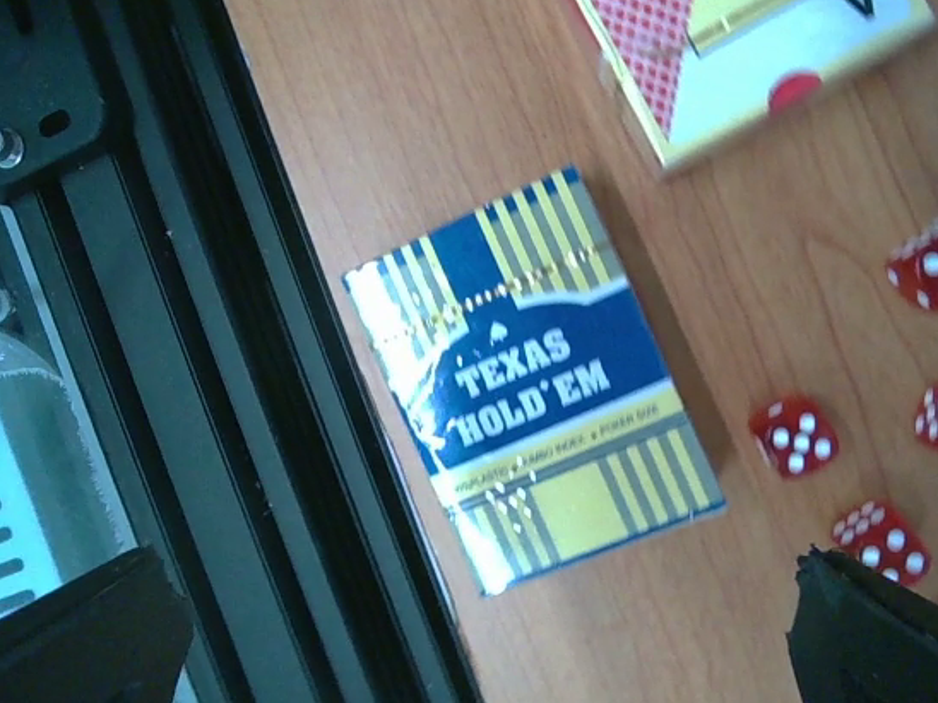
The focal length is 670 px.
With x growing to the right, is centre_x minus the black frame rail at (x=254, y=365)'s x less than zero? no
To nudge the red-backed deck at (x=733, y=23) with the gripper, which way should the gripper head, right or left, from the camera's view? right
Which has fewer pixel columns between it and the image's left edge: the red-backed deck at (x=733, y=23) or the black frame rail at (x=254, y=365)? the black frame rail
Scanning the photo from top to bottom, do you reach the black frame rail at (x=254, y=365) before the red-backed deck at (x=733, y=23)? no
